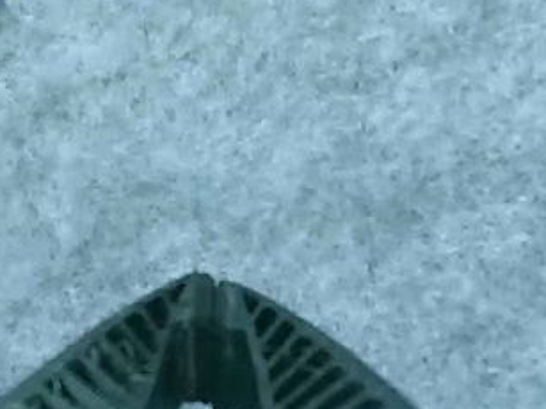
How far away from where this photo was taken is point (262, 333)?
0.12m

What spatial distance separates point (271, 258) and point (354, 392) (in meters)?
0.06

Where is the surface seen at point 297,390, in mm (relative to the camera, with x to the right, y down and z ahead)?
(3, 23, 102)

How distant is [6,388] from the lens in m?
0.16

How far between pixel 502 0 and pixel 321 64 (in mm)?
39

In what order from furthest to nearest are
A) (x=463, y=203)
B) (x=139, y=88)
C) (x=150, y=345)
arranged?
(x=139, y=88) → (x=463, y=203) → (x=150, y=345)

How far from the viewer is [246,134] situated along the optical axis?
165 mm

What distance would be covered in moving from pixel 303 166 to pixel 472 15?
1.81 inches

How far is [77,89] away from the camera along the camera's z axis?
0.18 meters

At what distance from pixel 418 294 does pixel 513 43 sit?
2.09 inches

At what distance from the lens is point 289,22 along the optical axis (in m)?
0.17

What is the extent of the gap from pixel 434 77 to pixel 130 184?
0.07 meters

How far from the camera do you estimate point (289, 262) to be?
6.17 inches

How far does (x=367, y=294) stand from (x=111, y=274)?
52 millimetres

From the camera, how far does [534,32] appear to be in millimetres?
157

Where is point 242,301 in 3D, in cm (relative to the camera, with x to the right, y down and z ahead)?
(-0.5, 1.5, 12.2)

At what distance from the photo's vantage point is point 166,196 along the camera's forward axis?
166 millimetres

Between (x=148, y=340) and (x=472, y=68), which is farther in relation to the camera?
(x=472, y=68)

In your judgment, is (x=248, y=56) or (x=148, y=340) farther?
(x=248, y=56)

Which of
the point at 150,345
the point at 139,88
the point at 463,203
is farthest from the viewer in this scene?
the point at 139,88

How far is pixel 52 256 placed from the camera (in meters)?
0.17

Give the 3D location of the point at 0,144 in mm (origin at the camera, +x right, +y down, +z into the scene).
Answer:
(-60, -13, 177)

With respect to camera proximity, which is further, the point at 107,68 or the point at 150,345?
the point at 107,68
